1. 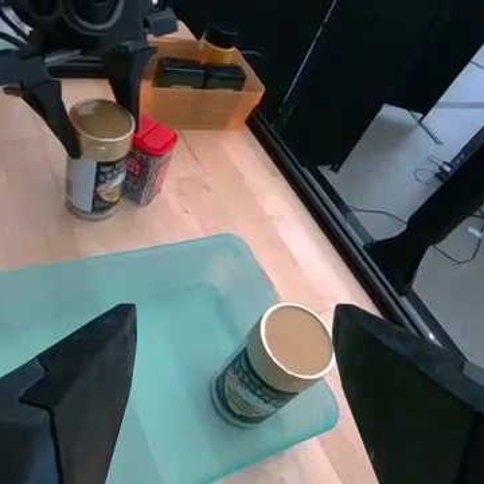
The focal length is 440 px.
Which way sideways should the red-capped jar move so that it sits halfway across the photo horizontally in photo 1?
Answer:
Right.
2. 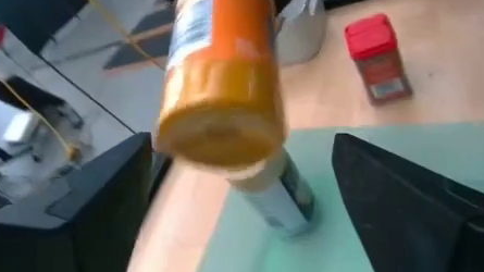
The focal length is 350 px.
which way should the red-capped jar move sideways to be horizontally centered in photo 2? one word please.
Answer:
Left.
